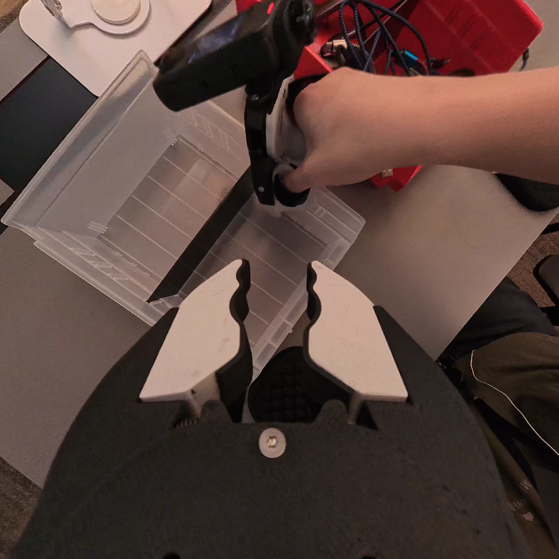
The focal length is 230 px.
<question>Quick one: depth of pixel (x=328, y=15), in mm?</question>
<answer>The camera is 326 mm from pixel (x=328, y=15).</answer>
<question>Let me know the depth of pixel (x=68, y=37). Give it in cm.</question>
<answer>Somewhere near 31.7 cm.</answer>
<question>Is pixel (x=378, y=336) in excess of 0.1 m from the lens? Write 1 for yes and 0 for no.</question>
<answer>0</answer>
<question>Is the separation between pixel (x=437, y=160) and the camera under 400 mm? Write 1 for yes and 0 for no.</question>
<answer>1</answer>
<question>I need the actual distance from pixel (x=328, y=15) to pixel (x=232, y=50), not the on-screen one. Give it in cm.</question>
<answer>Close to 30.4 cm.</answer>
